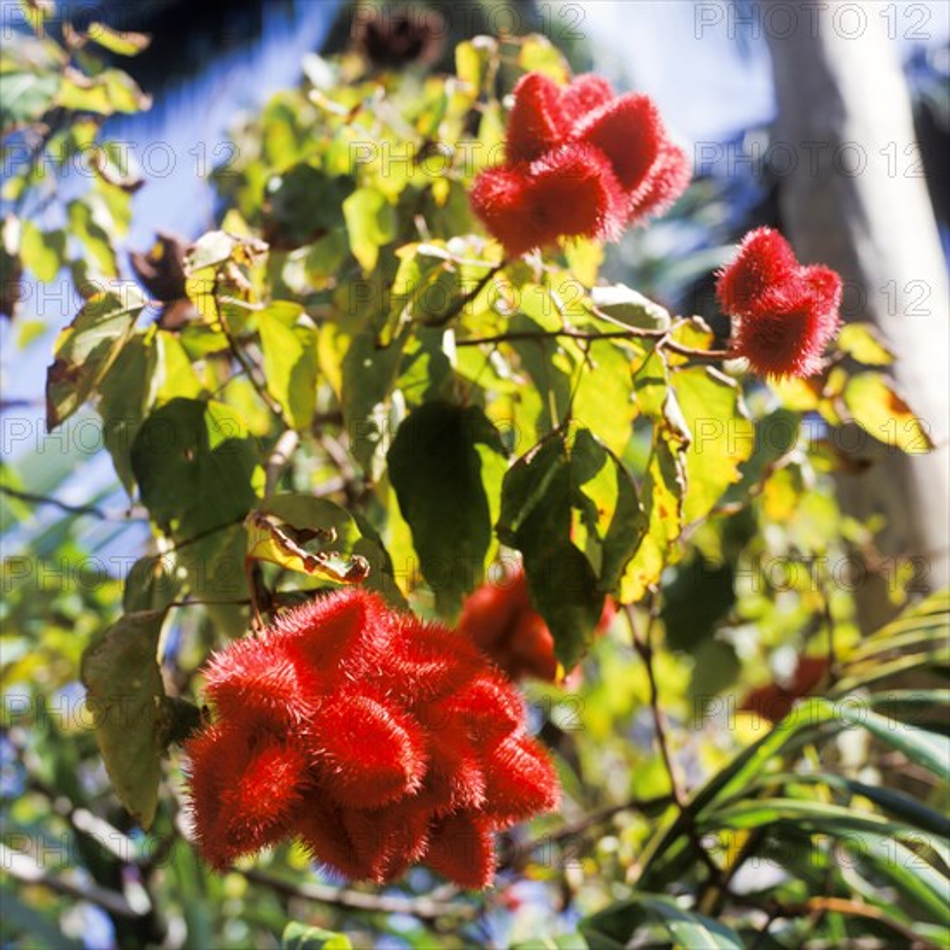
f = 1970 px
How wide does the thin branch at <595, 337> measure? Tell me briefly.
Answer: 0.3 cm or so.
How wide does the spiny red fruit at <363, 745> measure? Tell me briefly.
Answer: 13.0 cm or so.
I need to know which of the spiny red fruit at <363, 745> and the yellow-green leaf at <130, 709> is farther from the camera. Tell me briefly.
Answer: The yellow-green leaf is further.
